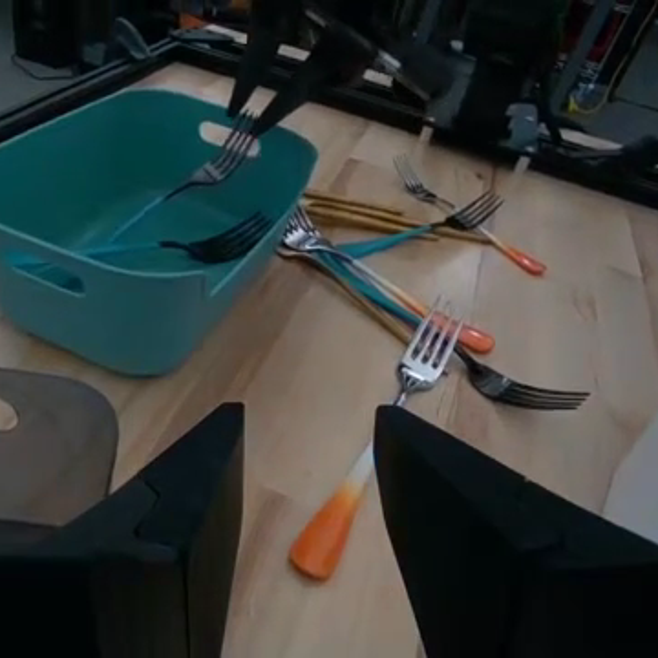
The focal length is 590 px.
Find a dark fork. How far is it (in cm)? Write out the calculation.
Location: (507, 392)
Opposite edges: (467, 369), (573, 409)
Apparent size = √((573 − 467)² + (409 − 369)²) = 113 px
Actual size ≈ 6.4 cm
Distance from the camera = focal length × actual size / apparent size = 590 × 6.4 / 113 = 33.4 cm
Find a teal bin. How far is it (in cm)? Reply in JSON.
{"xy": [48, 192], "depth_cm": 36.2}
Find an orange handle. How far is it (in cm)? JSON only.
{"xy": [317, 551], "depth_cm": 25.9}
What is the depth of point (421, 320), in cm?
39.3
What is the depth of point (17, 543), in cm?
24.0
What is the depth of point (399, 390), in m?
0.348
